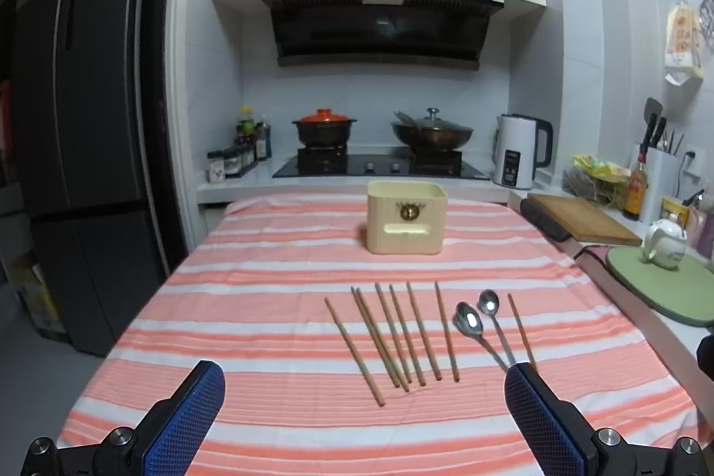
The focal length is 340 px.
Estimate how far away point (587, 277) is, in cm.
57.9
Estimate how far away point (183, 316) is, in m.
0.49
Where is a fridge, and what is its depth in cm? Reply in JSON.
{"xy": [93, 273], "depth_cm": 106.3}
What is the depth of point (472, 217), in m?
0.89
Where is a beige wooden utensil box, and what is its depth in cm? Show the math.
Position in the image: (406, 212)
Edge pixels: (367, 216), (445, 218)
Span in pixels = √((445 − 367)² + (218 − 216)²) = 78 px
Actual span ≈ 15.7 cm
Depth = focal length × actual span / span in pixels = 340 × 15.7 / 78 = 68.4 cm
